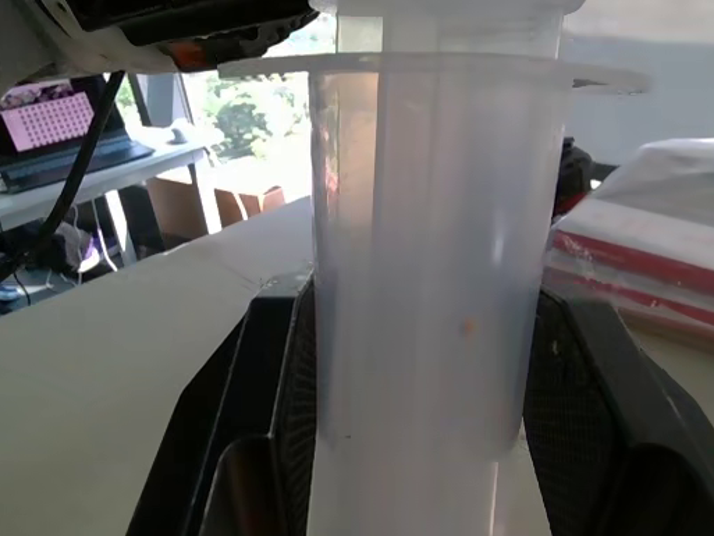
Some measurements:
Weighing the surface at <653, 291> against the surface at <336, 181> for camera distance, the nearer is the surface at <336, 181>.
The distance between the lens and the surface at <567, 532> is 0.071 m.
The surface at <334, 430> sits 0.090 m from the camera.
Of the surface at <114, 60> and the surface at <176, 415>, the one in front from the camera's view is the surface at <176, 415>.
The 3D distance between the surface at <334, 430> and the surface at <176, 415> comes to 0.033 m.
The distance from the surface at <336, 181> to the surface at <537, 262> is 0.031 m.
